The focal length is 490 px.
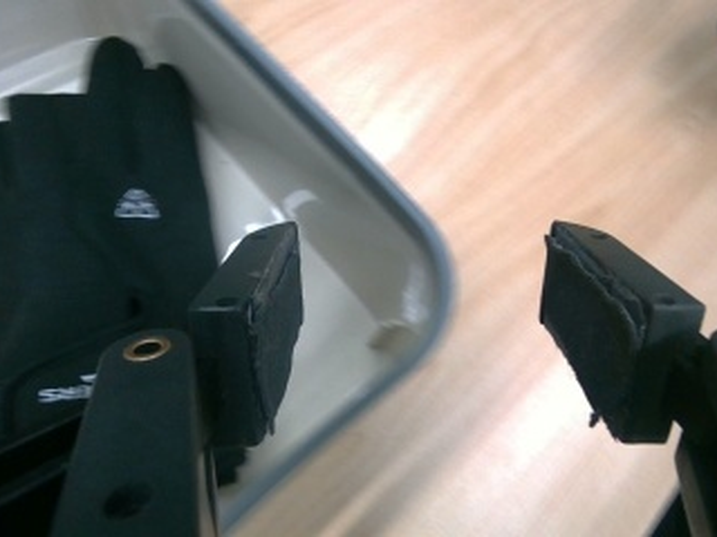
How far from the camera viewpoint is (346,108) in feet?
0.950

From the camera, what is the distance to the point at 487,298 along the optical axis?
253 millimetres

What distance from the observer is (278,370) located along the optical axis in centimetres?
9.0

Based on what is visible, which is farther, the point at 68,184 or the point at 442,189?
the point at 442,189

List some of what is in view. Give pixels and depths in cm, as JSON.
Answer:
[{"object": "black glove", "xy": [86, 240], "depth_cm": 20.7}, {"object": "grey bin", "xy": [388, 231], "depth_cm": 18.3}]

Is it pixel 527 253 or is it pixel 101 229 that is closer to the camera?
pixel 101 229

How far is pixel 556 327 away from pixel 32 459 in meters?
0.092

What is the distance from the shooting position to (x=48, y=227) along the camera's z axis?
20.8 cm

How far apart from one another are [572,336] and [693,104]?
0.330 metres

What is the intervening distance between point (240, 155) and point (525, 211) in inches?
6.33

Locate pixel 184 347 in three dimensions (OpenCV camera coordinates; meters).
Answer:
(-0.026, 0.012, 0.075)

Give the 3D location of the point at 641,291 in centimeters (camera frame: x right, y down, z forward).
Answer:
(4.5, 0.4, 7.3)

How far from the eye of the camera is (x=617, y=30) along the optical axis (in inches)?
13.60

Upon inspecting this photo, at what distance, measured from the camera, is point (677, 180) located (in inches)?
11.71

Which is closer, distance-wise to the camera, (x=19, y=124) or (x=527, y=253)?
(x=19, y=124)

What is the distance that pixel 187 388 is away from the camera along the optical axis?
0.066 meters

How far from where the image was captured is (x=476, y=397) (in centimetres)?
23.3

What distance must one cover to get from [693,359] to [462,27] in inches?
12.33
